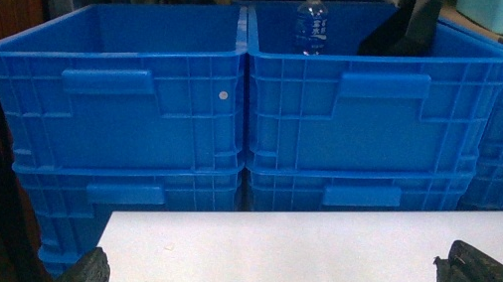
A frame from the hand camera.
Input: Compute the distance along the gripper's forward axis from the finger tips to the crate @ 112,85. Use meters.
Output: 0.371 m
Input: Which way should I jog the tool to line it up with the crate @ 112,85, left or right?
Output: Left
